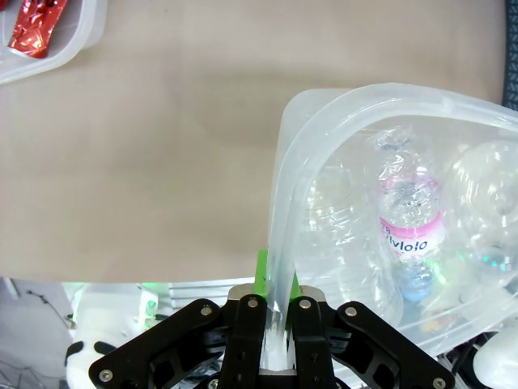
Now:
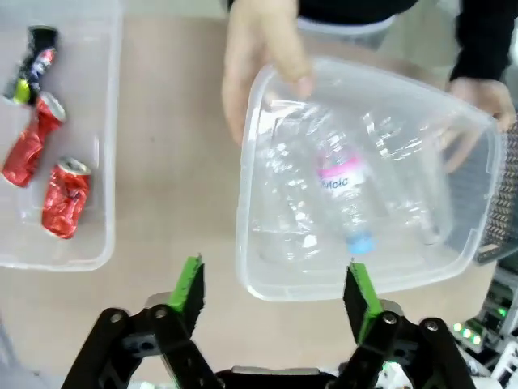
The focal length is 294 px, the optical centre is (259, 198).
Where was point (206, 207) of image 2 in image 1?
[231, 12]
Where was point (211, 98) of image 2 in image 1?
out of view
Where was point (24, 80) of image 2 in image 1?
out of view
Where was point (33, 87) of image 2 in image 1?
out of view
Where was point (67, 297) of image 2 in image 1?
[39, 158]
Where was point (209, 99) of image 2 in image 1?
out of view
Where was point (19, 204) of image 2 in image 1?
out of view
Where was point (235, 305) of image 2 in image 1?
[267, 159]
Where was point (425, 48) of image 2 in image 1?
out of view
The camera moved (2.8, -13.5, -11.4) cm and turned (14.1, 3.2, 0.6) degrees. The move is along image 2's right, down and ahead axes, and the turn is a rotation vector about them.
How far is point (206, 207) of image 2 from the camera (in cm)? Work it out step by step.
In image 1: (231, 12)
Lens distortion: too large to triangulate
Depth ≈ 40.9 cm
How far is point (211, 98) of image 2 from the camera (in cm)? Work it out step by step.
In image 1: out of view, so can't triangulate
Depth ≈ 37.8 cm
